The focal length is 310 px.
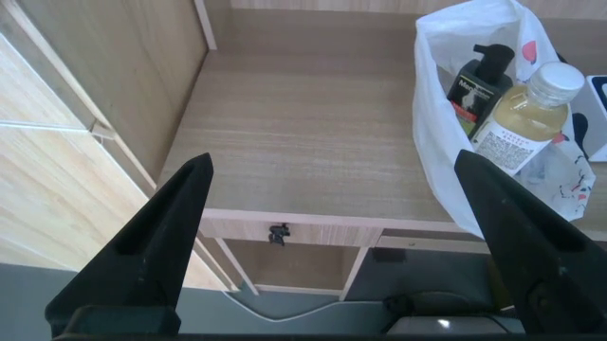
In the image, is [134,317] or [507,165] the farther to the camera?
[507,165]

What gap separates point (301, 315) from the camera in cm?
100.3

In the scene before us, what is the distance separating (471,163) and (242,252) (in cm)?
71.1

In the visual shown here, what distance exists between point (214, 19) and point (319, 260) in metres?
0.710

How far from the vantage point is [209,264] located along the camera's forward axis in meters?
0.748

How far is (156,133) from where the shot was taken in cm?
45.2

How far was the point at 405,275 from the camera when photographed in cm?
106.7

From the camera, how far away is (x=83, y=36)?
310 mm

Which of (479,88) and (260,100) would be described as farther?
(260,100)

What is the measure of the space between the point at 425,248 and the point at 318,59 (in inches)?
14.97

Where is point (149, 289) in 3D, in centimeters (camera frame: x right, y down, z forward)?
(-3.9, 2.8, 8.0)

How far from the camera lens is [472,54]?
492 millimetres

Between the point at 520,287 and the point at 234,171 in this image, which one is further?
the point at 234,171

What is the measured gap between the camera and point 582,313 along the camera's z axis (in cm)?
6.9

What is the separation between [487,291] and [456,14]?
36.91 inches

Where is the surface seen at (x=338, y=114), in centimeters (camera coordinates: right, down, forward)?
(5.8, -10.1, 49.8)

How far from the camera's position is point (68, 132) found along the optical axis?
34.6cm
